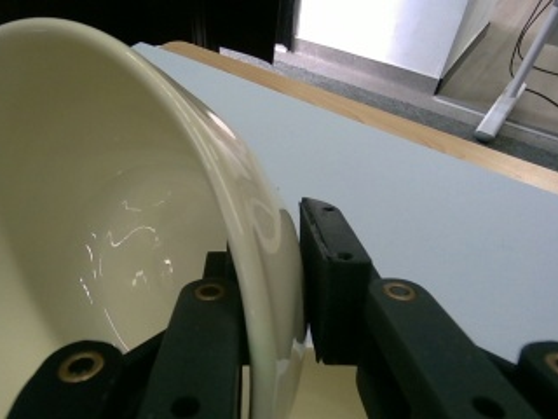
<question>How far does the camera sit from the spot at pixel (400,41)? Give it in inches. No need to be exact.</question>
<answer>71 inches, roughly.</answer>
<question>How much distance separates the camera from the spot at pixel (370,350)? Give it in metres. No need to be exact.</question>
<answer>Its depth is about 0.07 metres.</answer>
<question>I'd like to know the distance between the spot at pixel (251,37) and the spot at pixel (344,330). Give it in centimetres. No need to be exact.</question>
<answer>Estimated: 161 centimetres.</answer>
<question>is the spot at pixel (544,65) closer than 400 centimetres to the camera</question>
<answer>Yes.</answer>
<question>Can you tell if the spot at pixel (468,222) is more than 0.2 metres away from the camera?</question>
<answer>Yes.</answer>
